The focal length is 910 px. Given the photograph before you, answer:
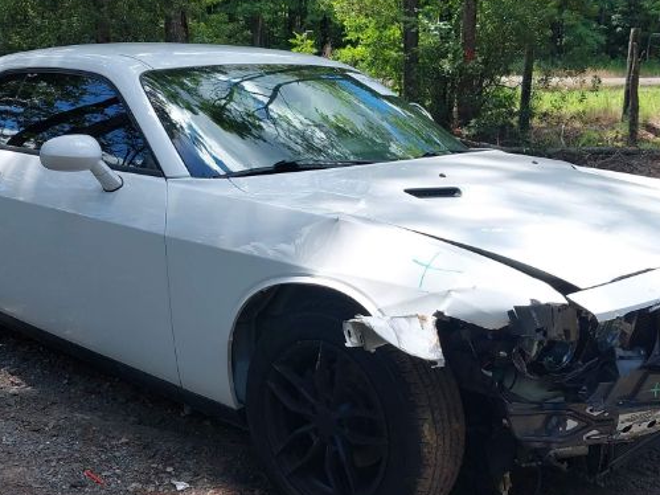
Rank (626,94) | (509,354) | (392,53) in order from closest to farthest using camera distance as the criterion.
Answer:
(509,354) → (392,53) → (626,94)

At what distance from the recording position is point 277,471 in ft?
10.4

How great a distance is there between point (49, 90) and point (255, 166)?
1.42 metres

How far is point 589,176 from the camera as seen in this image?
13.1ft

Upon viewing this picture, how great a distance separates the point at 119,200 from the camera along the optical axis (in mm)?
3635

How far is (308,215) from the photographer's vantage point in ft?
10.0

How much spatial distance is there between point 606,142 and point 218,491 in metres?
12.8

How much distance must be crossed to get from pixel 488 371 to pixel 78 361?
2.82m

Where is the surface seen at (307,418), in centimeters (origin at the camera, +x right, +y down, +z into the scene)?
(-8, 58, 305)

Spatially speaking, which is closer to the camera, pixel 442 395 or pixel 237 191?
pixel 442 395

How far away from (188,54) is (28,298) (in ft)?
4.48

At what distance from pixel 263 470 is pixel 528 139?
37.6 feet

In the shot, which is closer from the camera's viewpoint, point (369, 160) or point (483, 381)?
point (483, 381)

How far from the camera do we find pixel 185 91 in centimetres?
391

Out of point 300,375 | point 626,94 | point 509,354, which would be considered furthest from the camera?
point 626,94

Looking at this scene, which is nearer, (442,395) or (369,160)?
(442,395)

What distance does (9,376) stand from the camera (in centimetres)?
461

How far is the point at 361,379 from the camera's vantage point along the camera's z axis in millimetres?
2851

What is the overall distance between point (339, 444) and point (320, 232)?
2.31 feet

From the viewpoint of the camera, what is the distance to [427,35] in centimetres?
1438

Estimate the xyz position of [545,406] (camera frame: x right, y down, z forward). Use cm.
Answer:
(61, 45, 258)

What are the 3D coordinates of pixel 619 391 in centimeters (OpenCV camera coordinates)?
(84, 42, 262)

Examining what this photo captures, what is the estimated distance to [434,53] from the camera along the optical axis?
14.3 m
